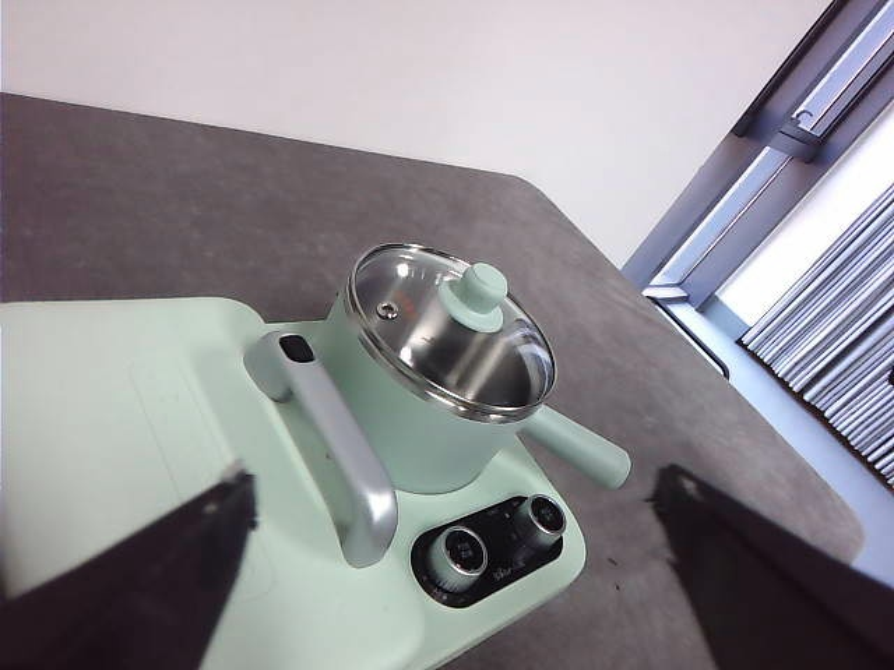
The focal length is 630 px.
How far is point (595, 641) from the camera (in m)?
0.478
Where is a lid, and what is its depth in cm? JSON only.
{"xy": [439, 320], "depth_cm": 40.0}
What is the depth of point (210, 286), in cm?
54.6
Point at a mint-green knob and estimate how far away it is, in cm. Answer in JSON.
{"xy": [472, 296], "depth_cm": 40.2}
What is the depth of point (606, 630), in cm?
49.1
